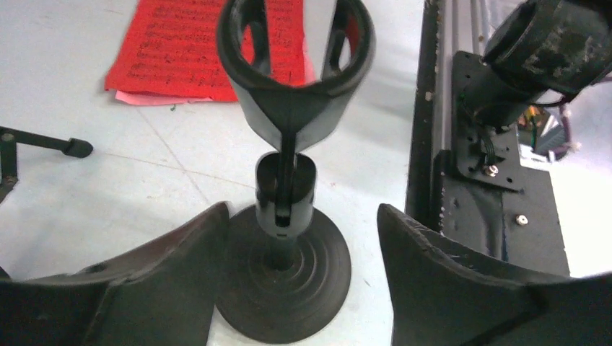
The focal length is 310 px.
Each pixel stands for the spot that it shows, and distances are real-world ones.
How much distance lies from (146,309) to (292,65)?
0.331m

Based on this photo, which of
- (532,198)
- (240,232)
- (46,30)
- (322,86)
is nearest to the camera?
(322,86)

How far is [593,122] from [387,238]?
0.408 metres

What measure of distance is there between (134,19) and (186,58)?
9.5 centimetres

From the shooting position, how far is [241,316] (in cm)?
22.2

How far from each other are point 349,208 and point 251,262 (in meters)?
0.102

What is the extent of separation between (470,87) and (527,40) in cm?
9.7

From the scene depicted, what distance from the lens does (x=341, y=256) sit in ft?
0.826

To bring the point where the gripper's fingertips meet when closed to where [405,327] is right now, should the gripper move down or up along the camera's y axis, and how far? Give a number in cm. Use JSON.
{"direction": "down", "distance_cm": 3.7}

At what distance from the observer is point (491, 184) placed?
30.4 centimetres

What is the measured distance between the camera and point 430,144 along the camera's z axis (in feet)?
1.129

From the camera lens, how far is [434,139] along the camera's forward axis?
1.140 feet

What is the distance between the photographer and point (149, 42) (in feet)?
1.175

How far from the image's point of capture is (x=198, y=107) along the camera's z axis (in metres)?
0.325

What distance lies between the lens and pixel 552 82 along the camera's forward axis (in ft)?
0.831

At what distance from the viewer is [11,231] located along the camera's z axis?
0.243 m

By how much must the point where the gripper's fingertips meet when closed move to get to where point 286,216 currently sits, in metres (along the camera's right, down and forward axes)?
(-0.006, -0.002, -0.038)

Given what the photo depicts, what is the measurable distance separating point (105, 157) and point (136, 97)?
0.239ft

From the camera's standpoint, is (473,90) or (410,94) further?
(410,94)

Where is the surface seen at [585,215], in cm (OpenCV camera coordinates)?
(27.9, 4.2, 30.8)

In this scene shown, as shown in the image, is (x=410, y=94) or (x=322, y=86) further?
(x=410, y=94)

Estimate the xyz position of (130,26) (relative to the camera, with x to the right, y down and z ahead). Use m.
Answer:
(-0.214, -0.179, 0.370)

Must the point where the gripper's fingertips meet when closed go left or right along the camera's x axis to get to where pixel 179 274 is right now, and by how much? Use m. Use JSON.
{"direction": "left", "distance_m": 0.035}

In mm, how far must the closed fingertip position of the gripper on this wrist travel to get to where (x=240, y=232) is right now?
122

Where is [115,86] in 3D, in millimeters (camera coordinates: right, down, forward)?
(-196, -89, 313)

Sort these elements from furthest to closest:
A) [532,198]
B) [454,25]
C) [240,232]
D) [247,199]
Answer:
[454,25] → [532,198] → [247,199] → [240,232]

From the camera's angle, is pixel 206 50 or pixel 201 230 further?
pixel 206 50
